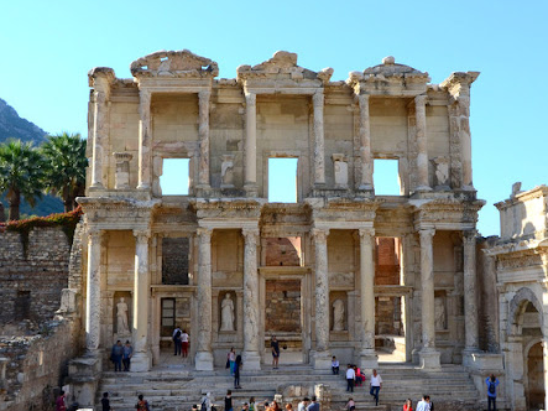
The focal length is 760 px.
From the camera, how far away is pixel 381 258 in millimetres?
37275

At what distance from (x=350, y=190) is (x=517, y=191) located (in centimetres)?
596

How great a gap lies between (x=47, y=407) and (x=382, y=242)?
62.8 feet

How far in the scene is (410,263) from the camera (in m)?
28.2

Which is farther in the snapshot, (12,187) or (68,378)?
(12,187)

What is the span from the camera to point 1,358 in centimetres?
2012

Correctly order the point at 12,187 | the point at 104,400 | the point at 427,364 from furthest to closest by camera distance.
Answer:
the point at 12,187
the point at 427,364
the point at 104,400

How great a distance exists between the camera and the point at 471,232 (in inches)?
1069

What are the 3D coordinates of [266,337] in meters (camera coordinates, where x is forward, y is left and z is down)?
(34.85, 0.33, 6.00)

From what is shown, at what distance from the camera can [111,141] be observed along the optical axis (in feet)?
92.6

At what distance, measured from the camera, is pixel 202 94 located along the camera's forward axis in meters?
27.2

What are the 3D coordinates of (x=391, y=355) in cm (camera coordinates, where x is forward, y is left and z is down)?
(3233, -499, 638)

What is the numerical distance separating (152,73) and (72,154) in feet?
35.2

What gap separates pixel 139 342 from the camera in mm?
26095

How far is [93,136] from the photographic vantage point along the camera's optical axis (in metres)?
28.0

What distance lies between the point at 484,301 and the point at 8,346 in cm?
1635

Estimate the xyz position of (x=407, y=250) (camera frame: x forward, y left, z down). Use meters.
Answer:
(28.28, -4.99, 1.68)

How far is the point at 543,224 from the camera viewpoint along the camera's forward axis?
21.8 m

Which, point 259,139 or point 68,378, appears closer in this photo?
point 68,378

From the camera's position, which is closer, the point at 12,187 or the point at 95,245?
the point at 95,245

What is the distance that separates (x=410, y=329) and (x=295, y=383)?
17.9ft

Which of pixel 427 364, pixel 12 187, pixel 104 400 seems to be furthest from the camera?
pixel 12 187

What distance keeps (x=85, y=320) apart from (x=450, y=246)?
1363 cm
